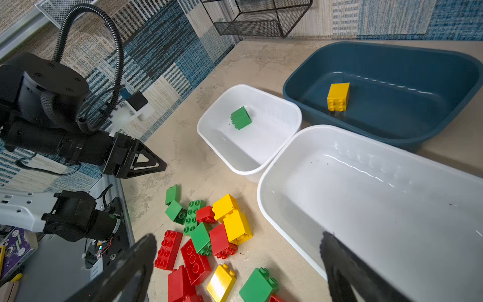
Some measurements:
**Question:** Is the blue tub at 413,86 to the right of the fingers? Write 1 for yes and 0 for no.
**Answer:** 1

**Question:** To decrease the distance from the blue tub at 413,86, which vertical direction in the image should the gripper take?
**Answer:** up

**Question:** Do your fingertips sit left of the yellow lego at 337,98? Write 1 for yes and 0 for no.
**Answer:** 1

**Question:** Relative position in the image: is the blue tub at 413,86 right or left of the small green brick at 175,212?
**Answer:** right

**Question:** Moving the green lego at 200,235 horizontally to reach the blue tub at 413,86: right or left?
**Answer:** right

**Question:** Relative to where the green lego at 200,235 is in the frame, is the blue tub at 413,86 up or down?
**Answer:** up

